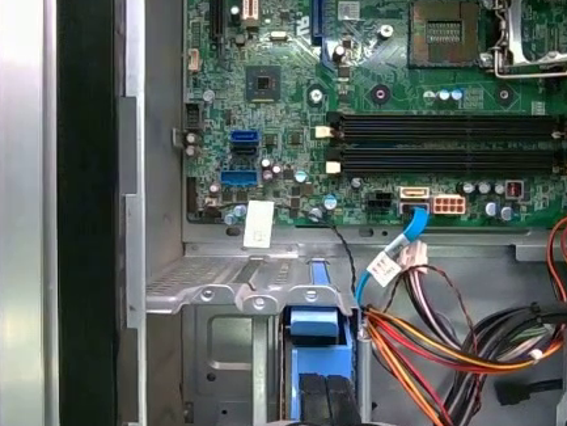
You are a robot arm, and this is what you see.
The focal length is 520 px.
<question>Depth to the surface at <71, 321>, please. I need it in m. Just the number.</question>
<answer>0.167</answer>
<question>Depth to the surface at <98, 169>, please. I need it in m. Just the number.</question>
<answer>0.164</answer>
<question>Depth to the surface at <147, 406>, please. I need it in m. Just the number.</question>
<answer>0.177</answer>
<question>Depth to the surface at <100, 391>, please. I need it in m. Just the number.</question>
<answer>0.168</answer>
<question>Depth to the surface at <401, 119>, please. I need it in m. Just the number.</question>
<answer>0.306</answer>
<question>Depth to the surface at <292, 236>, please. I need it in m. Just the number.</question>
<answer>0.323</answer>
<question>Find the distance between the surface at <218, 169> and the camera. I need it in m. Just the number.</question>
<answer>0.316</answer>
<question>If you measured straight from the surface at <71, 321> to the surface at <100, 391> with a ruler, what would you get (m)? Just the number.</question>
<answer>0.024</answer>
